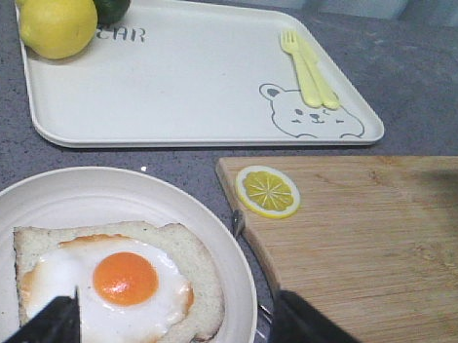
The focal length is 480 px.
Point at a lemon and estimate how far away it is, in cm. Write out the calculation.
Location: (264, 189)
Edge pixels: (236, 177), (298, 206)
Size in the image = √((298 - 236)² + (206 - 177)²) = 68 px
True size ≈ 5.9 cm
Distance = focal length × true size / size in the image = 480 × 5.9 / 68 = 41.6 cm
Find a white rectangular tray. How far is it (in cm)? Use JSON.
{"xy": [184, 73], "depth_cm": 53.0}
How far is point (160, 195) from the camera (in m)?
0.374
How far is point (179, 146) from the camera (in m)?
0.441
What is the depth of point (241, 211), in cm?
39.2
